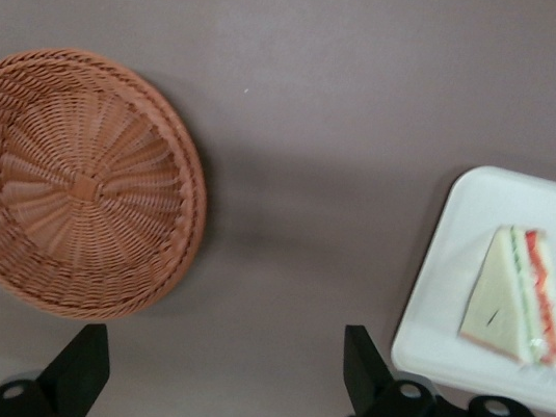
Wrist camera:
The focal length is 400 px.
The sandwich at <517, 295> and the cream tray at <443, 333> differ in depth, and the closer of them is the sandwich.
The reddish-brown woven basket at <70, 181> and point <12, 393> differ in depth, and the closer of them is point <12, 393>.
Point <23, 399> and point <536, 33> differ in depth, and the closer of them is point <23, 399>.
